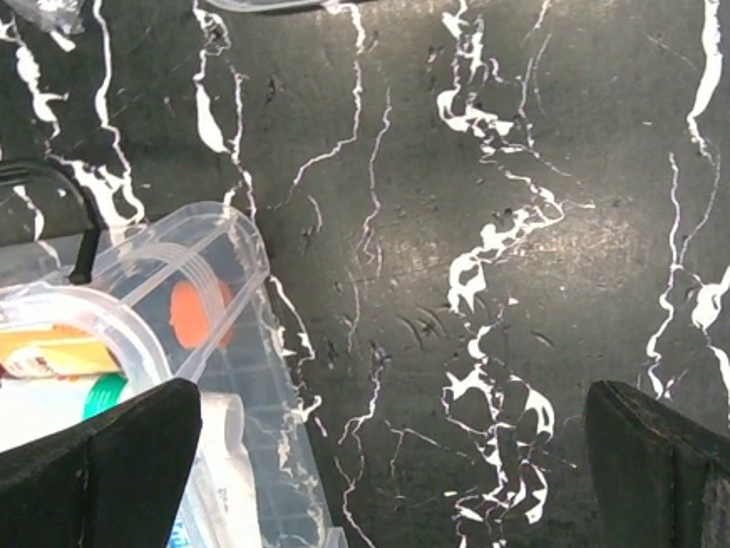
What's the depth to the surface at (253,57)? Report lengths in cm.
Approximately 26.9 centimeters
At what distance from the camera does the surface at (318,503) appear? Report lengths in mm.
Approximately 338 millimeters
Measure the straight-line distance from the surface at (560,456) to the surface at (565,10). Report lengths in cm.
Approximately 20.0 centimeters
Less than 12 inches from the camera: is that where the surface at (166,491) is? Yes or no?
Yes
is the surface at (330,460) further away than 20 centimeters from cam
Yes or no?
Yes
